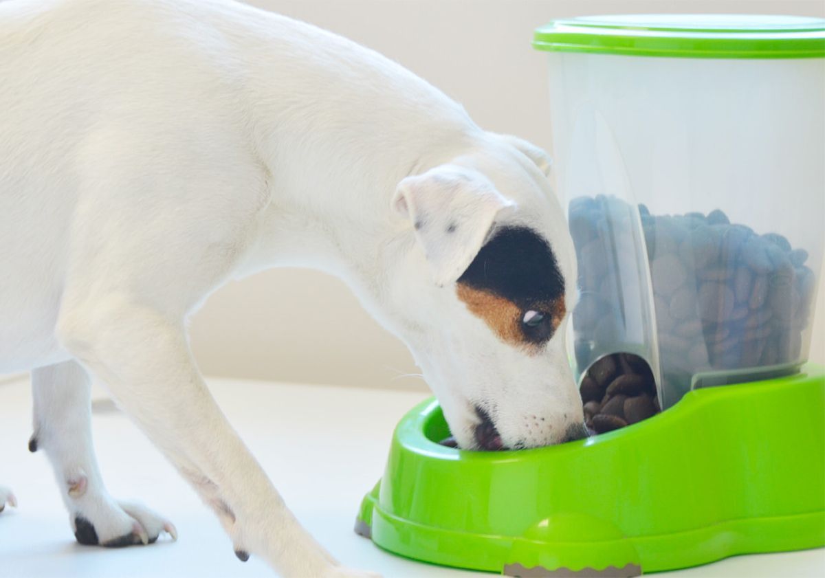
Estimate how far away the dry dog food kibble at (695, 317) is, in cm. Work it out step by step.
Endpoints: (575, 310), (812, 310)
Physical span ~ 13.1 cm
Apparent span = 812 - 575 = 237 px
Focal length ~ 2440 px
Depth = focal length * physical span / apparent span = 2440 * 13.1 / 237 = 134.9 cm
